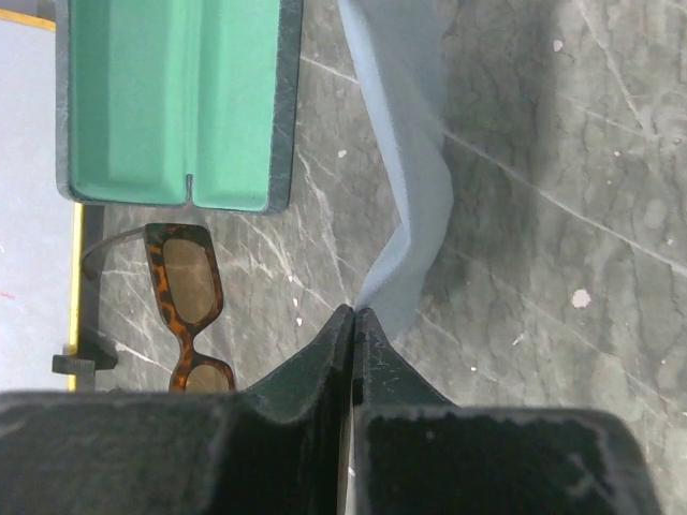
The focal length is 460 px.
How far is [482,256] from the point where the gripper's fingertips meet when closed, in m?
0.074

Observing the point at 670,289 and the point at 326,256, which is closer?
the point at 670,289

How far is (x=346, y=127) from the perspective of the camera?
0.767ft

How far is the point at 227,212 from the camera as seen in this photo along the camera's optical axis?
0.290 metres

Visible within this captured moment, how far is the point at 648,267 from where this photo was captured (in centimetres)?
15.7

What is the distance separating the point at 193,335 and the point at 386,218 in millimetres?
134

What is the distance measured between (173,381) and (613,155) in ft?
0.779

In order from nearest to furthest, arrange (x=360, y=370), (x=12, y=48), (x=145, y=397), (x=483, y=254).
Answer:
(x=145, y=397) < (x=360, y=370) < (x=483, y=254) < (x=12, y=48)

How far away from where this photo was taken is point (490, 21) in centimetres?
18.8

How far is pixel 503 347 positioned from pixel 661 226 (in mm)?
75

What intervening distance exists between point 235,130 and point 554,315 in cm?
20.3

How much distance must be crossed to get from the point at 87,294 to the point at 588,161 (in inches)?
14.74

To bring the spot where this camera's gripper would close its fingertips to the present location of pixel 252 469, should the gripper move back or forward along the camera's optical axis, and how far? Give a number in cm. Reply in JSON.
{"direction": "back", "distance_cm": 10.9}

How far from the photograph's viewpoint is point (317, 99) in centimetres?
24.4

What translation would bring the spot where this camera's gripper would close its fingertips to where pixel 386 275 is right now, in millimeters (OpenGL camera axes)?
(10, 12, -5)

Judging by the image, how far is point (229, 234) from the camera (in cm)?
29.0

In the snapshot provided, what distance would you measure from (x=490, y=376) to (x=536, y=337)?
0.088 feet

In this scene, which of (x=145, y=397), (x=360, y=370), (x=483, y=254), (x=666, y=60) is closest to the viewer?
(x=145, y=397)

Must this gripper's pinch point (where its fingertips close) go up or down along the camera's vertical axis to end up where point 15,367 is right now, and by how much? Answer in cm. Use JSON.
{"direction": "down", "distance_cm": 6.3}

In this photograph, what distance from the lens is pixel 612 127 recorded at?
0.533 feet

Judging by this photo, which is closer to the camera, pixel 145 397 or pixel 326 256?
pixel 145 397

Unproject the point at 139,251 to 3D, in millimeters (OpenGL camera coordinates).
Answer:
(-149, 4, -350)

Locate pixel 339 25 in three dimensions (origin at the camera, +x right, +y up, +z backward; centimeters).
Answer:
(-0.2, 11.7, -23.3)

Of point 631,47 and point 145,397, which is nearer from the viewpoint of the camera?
point 145,397

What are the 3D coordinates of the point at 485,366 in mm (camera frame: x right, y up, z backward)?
(61, -47, -196)

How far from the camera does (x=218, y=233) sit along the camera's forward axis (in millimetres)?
296

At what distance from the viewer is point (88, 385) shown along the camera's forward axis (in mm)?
393
